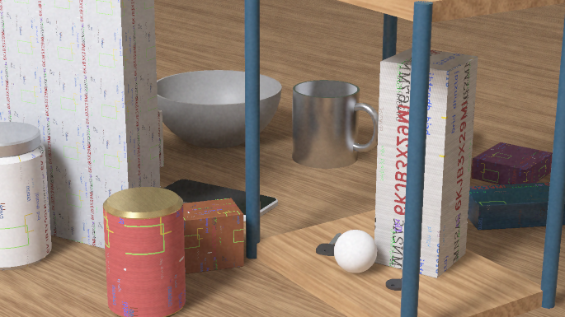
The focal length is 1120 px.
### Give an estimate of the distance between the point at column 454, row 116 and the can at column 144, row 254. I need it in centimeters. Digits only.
31.7

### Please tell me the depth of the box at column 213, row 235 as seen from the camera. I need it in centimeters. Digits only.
114.3

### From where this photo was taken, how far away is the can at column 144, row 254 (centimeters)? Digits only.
102.1

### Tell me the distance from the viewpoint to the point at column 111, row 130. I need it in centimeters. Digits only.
115.3

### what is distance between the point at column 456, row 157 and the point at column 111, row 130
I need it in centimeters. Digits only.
35.2

